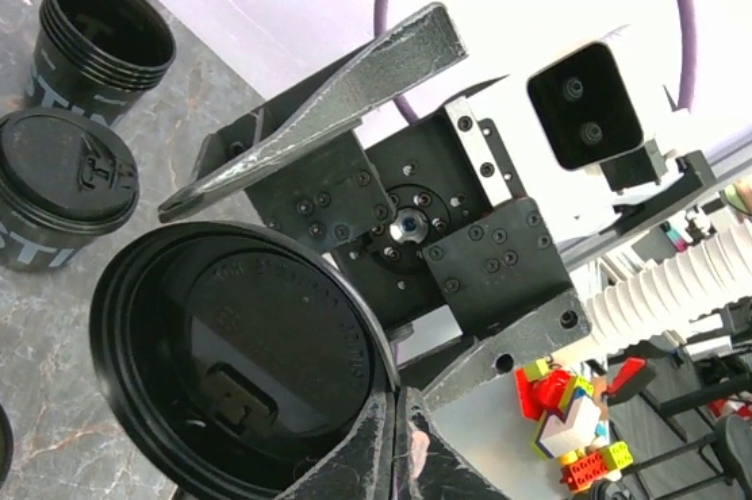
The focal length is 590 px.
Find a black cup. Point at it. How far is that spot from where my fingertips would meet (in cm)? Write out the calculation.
Where the fingertips would meet: pixel (395, 399), depth: about 14.9 cm
Black cup: pixel (57, 161), depth: about 35.8 cm
Ahead = object depth - fingertip depth = 35.8 - 14.9 = 20.9 cm
Right of the fingertips: about -21.1 cm
Down from the fingertips: about -12.0 cm
Distance = sqrt(ahead^2 + right^2 + down^2) = sqrt(20.9^2 + (-21.1)^2 + (-12.0)^2) = 32.0 cm
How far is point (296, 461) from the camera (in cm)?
18.7
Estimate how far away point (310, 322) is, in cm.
16.9
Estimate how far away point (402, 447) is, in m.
0.101
